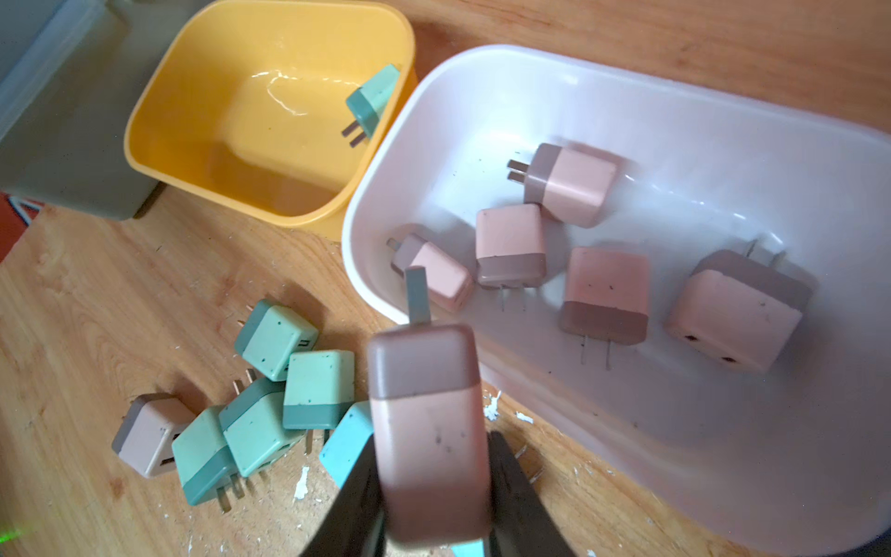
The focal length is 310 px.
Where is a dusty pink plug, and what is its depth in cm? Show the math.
Location: (423, 386)
Endpoints: (371, 412), (481, 400)
Size in pixels = sqrt((481 - 371)^2 + (412 - 400)^2) = 111 px
Actual size ≈ 2.6 cm
Depth = focal length * actual size / size in pixels = 310 * 2.6 / 111 = 7.3 cm
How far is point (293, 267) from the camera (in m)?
0.267
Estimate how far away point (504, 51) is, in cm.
18.3
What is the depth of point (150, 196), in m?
0.335
